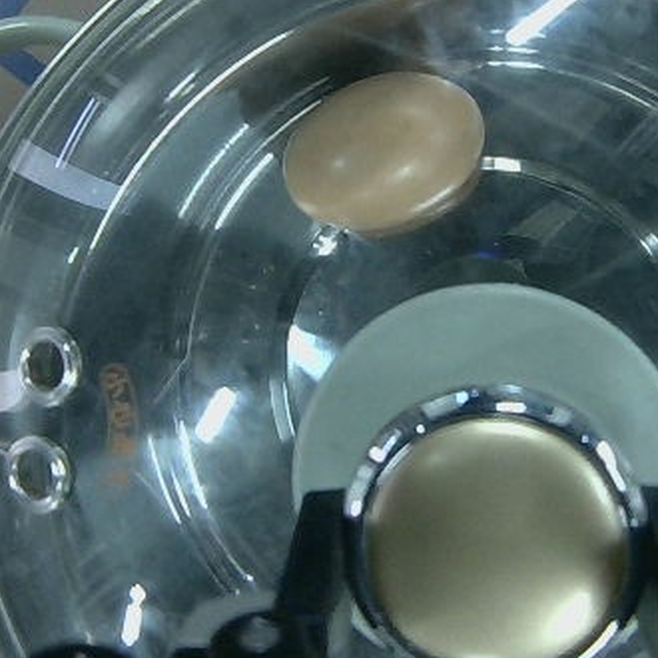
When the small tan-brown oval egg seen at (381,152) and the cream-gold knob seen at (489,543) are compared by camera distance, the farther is the small tan-brown oval egg.
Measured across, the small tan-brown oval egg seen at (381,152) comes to 5.9 cm.
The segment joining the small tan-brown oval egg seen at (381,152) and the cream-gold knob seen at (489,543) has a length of 14.0 cm.
